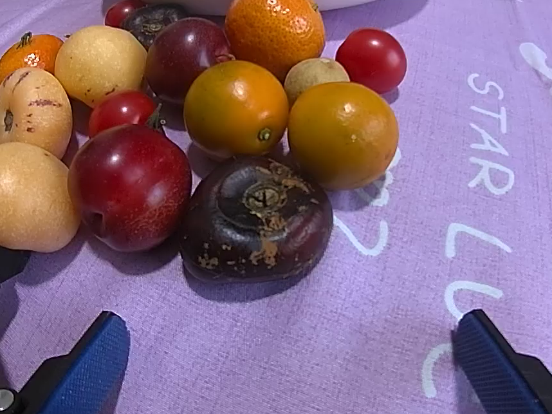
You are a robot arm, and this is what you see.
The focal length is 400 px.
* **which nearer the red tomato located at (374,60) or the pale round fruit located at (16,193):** pale round fruit
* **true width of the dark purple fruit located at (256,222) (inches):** 1.8
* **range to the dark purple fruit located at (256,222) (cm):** 11.4
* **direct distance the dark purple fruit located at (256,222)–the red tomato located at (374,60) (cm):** 9.7
